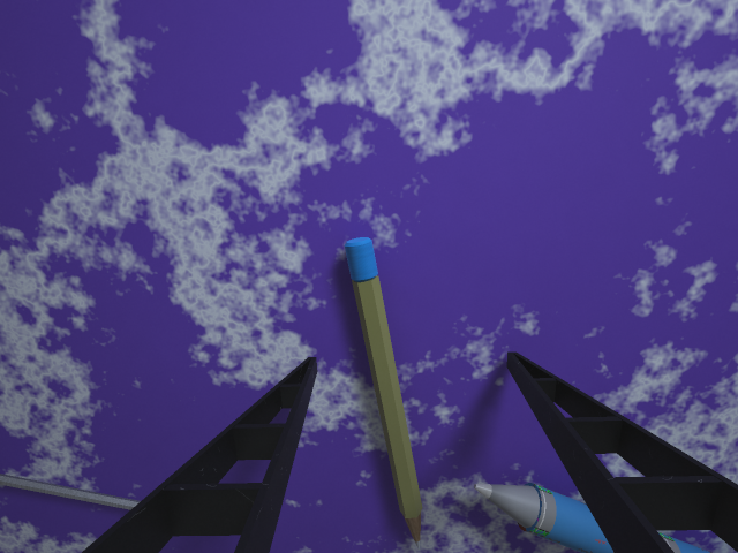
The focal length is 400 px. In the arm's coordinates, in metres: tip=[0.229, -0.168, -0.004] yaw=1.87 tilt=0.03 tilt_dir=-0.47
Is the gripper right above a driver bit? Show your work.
Driver bit: at (67, 492)
Spot straight below the gripper: (410, 357)
Offset right in the picture ~ -0.154 m
Offset up in the picture ~ -0.064 m
Picture right, in the arm's axes = (cos(yaw), sin(yaw)) = (cos(1.87), sin(1.87)) = (-0.295, 0.956)
Picture up, in the arm's axes = (-sin(yaw), cos(yaw)) = (-0.956, -0.295)
Move = offset right * picture right + offset up * picture up = -0.154 * (-0.295, 0.956) + (-0.064) * (-0.956, -0.295) = (0.107, -0.128) m
New position = tip + move = (0.229, -0.168) + (0.107, -0.128) = (0.336, -0.296) m
Length of the move = sqrt(0.107**2 + (-0.128)**2) = 0.167 m
Lined up (within 0.02 m)? 0.167 >= 0.02, so no
